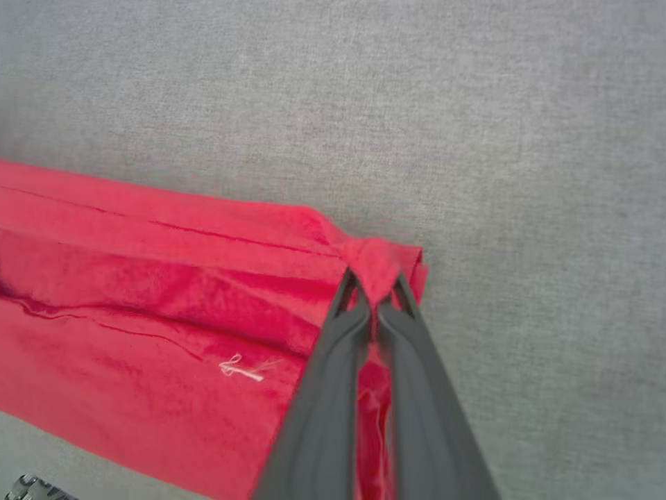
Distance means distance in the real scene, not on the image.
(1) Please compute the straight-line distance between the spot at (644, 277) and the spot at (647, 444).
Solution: Somewhere around 7.0cm.
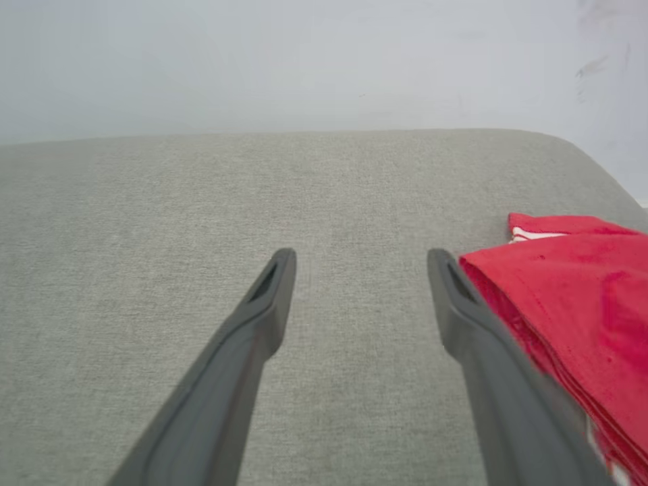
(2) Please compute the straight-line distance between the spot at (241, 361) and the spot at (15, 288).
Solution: Somewhere around 26.2cm.
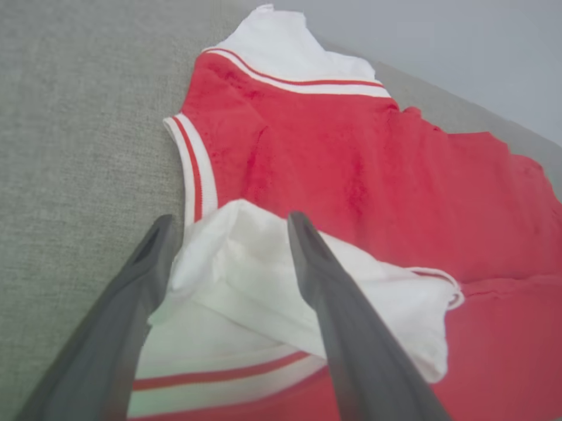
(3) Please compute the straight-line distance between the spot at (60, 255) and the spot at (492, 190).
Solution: Somewhere around 34.0cm.
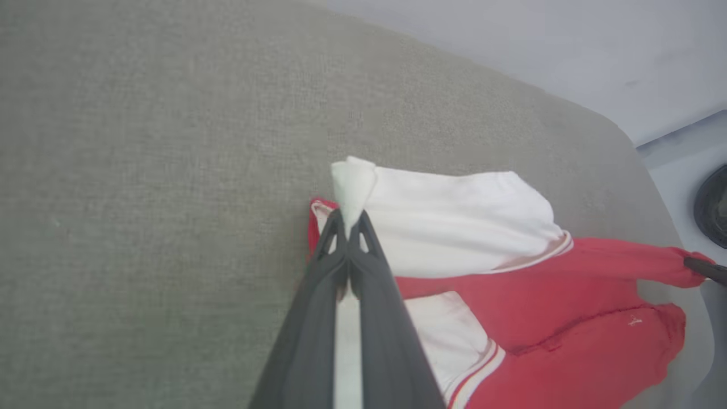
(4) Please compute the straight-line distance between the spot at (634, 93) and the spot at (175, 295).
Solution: Somewhere around 105.2cm.
